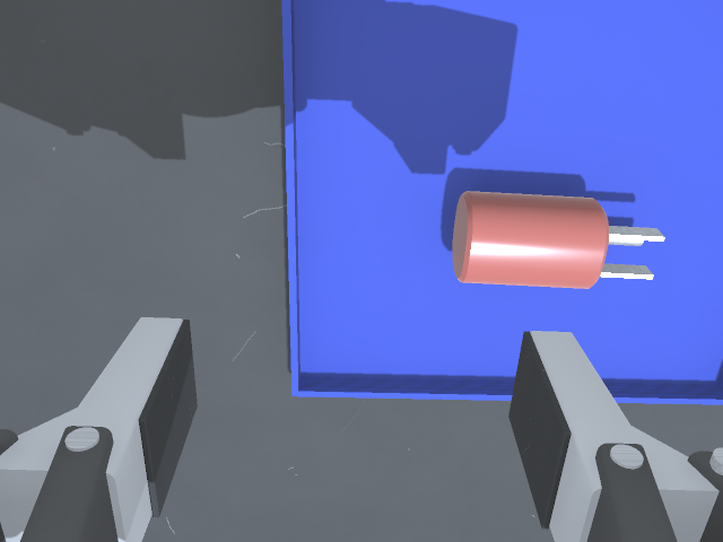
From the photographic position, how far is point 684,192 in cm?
21.2

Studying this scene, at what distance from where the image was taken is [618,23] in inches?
7.39

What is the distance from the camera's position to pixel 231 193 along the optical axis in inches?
8.43

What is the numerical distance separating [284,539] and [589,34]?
9.05 inches

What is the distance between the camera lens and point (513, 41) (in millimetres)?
190

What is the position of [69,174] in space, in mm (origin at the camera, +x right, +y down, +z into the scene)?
(-92, -31, 211)

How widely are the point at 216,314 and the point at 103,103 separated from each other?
0.259 ft

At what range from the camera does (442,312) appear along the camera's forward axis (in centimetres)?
23.2

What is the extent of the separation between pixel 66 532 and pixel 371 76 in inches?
5.87

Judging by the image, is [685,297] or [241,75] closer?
[241,75]

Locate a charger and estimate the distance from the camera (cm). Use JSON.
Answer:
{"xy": [539, 241], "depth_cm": 19.1}

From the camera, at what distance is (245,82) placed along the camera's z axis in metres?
0.198

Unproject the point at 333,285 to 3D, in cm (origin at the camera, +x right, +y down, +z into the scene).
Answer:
(-0.9, 0.5, 22.6)

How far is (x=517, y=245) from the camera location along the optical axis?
19.2cm

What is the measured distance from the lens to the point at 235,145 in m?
0.207

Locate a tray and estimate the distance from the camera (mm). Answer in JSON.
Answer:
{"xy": [501, 127], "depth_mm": 201}

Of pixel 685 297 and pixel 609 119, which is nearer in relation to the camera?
pixel 609 119

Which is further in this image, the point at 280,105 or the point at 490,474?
the point at 490,474

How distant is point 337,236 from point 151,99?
70 mm
